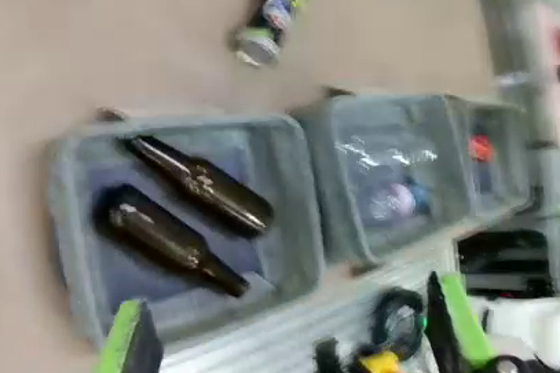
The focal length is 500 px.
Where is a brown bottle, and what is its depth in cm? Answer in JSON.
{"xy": [128, 219], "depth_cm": 48.2}
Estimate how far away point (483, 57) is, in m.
1.129
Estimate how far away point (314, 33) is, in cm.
74.5
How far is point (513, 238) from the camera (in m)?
2.305
